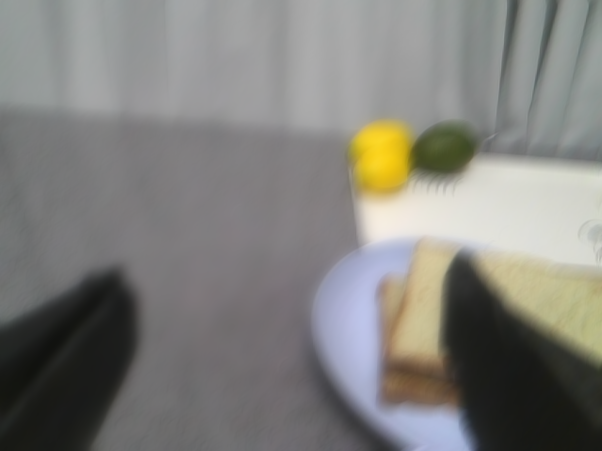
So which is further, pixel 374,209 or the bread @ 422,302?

Pixel 374,209 is more distant.

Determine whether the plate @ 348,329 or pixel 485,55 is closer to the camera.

The plate @ 348,329 is closer to the camera.

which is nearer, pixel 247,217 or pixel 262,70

Pixel 247,217 is closest.

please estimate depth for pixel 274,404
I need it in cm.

About 30.1 centimeters.

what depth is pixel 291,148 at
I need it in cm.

Estimated at 69.3 centimeters.

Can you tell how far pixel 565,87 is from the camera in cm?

I'd estimate 71.0 centimeters.

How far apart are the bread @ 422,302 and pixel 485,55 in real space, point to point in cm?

Close to 49.3 centimeters.

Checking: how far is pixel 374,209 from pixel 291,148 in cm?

It comes to 20.4 centimeters.

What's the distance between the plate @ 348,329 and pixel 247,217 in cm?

My estimate is 19.4 centimeters.

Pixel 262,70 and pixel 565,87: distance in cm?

It comes to 46.4 centimeters.

